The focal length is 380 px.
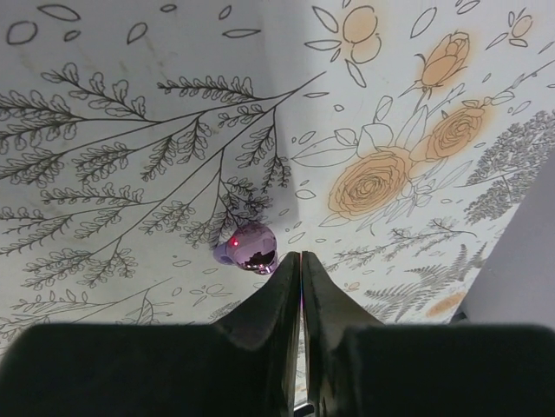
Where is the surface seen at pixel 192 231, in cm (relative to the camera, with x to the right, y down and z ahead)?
(-3.1, 0.8, 14.0)

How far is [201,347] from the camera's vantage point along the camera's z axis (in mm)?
32

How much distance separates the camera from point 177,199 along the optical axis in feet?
0.41

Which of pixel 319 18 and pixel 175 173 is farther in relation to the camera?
pixel 175 173

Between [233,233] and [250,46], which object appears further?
[233,233]

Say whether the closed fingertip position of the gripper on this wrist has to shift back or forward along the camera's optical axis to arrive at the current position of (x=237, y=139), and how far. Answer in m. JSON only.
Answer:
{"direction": "back", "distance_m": 0.032}

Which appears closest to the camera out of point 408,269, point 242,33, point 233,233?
point 242,33

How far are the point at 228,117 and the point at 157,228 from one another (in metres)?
0.05

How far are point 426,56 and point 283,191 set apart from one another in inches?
2.62

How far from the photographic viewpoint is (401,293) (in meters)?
0.27

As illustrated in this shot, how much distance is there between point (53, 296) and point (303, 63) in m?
0.12

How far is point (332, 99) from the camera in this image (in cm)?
11.7

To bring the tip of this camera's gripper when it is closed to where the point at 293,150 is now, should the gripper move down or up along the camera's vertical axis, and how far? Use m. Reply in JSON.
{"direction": "up", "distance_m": 0.040}

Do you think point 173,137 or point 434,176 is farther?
point 434,176

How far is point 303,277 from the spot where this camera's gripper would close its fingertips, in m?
0.04

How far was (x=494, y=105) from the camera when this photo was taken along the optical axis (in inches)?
5.77

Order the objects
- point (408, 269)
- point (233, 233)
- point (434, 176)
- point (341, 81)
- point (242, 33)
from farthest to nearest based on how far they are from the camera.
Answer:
point (408, 269) → point (434, 176) → point (233, 233) → point (341, 81) → point (242, 33)

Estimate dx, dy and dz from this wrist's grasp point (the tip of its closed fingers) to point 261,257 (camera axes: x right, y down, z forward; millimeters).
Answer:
(-16, -1, 1)

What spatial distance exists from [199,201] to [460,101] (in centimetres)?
10.3

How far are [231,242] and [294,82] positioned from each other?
2.69 inches

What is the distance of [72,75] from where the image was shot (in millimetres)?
87

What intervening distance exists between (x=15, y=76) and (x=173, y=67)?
1.29 inches

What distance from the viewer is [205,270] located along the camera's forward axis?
0.533 ft

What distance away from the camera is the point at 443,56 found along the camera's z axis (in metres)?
0.12

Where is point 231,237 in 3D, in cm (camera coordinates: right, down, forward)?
(-1.8, 1.1, 14.9)

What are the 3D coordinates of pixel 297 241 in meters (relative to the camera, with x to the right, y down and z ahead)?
(0.009, 0.015, 0.169)

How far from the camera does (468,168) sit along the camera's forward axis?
17.5cm
